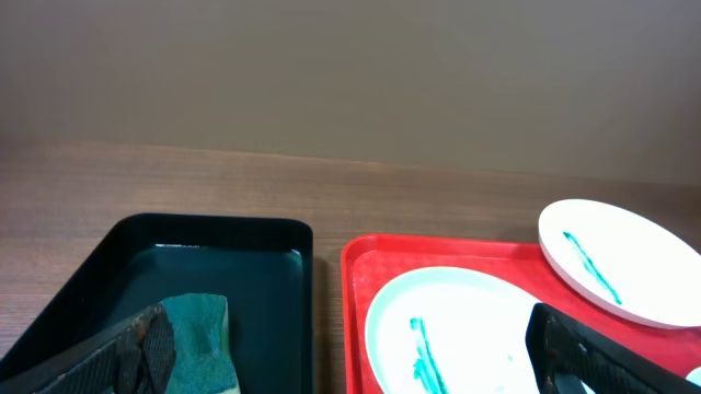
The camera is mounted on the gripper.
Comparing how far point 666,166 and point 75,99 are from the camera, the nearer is point 75,99.
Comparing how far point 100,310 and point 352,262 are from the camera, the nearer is point 100,310.
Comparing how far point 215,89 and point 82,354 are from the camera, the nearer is point 82,354.
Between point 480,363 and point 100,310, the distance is 31.4cm.
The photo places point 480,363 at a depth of 28.6cm.
